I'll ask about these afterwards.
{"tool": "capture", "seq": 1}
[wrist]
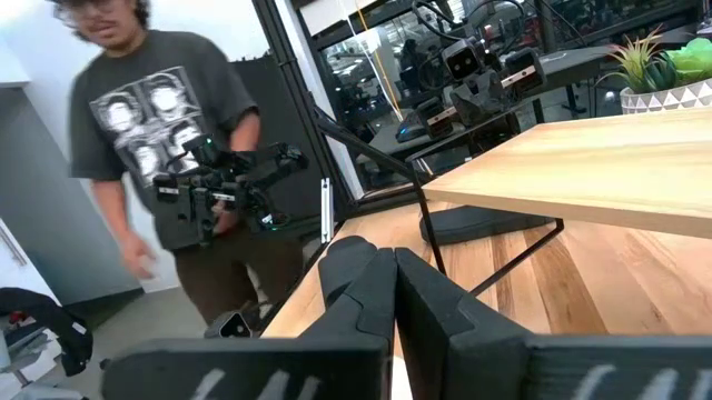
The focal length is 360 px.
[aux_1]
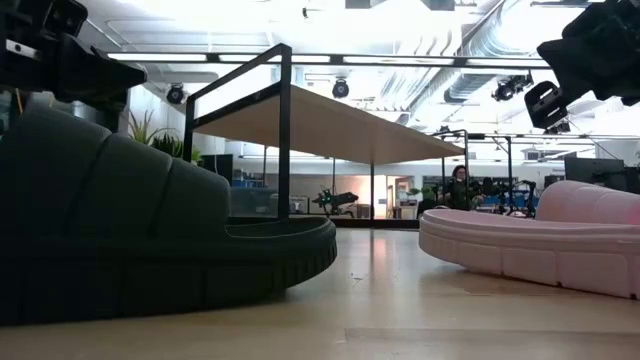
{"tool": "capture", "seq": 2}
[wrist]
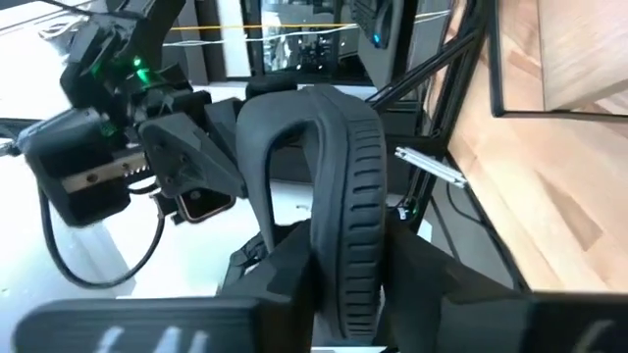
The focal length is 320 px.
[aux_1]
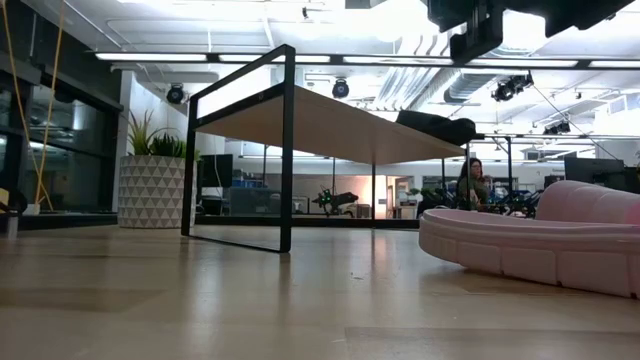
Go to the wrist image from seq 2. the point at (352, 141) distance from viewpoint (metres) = 0.089
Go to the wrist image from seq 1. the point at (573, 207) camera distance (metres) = 0.228
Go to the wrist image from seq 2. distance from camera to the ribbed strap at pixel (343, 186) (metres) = 0.087
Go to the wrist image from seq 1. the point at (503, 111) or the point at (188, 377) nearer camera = point at (188, 377)
